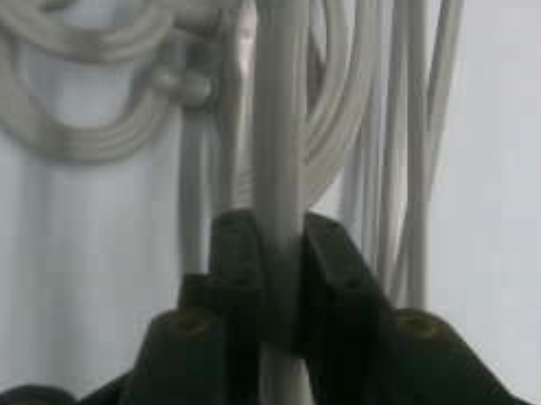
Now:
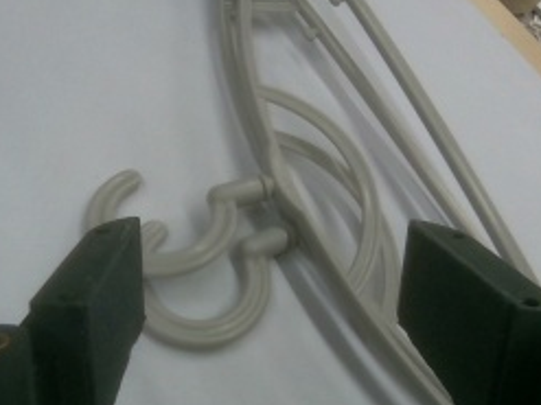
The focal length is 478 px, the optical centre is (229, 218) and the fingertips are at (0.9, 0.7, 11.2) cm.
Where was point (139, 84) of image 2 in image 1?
out of view
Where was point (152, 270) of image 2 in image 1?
[30, 32]
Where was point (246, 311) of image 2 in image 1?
[113, 140]
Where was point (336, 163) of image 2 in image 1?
[314, 47]
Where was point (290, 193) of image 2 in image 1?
[242, 47]
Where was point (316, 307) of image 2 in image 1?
[192, 179]
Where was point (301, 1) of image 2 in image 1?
out of view
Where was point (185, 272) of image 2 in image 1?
[69, 57]
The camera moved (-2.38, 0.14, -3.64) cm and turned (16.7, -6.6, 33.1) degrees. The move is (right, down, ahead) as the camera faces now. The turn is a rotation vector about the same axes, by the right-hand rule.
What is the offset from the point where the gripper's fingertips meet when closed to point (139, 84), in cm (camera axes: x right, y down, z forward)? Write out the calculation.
Match in image 1: out of view, so can't triangulate
Depth: about 25.8 cm
Right of the camera = (x - centre x) * depth / focal length = (139 - 229) * 25.8 / 478 = -4.9 cm
Down from the camera = (y - centre y) * depth / focal length = (84 - 218) * 25.8 / 478 = -7.2 cm
From the fingertips = (right, down, depth) - fingertips = (-4.9, -7.2, 25.8) - (0.9, 0.7, 11.2) = (-5.8, -7.9, 14.6) cm
Would the fingertips close on that exact spot? no
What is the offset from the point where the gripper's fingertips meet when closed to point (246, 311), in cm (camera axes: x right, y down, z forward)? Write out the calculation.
Match in image 1: (113, 140)
Lens distortion: small
With the camera's turn undone = (113, 140) rotated by (-16.7, 6.6, -33.1) degrees = (182, 333)
Shift in x = 182 - 246 = -64 px
Pixels from centre = 182 - 229 = -47 px
Depth = (focal length * move right - pixels from centre * move ahead) / shift = (478 * (-2.38) - (-47) * (-3.64)) / (-64) = (-1137.64 - 171.08) / (-64) = -1308.72 / (-64) = 20.4 cm
Right of the camera = (x - centre x) * depth / focal length = (246 - 229) * 20.4 / 478 = 0.7 cm
Down from the camera = (y - centre y) * depth / focal length = (311 - 218) * 20.4 / 478 = 4.0 cm
From the fingertips = (right, down, depth) - fingertips = (0.7, 4.0, 20.4) - (0.9, 0.7, 11.2) = (-0.2, 3.3, 9.2) cm
Would the fingertips close on that exact spot? no
